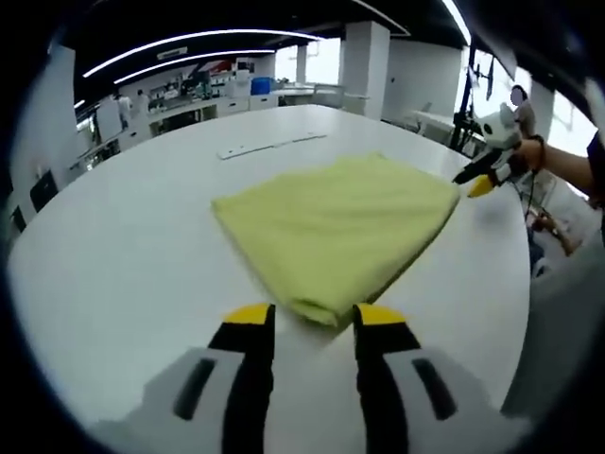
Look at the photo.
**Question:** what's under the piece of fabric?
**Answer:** the fabric is lying on a white table.

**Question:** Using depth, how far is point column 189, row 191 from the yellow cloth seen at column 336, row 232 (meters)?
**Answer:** 0.244 m

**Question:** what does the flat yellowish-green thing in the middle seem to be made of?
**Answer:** it seems to be made of soft fabric.

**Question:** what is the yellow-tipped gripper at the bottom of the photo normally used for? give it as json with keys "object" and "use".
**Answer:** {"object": "gripper", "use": "grasping and moving things"}

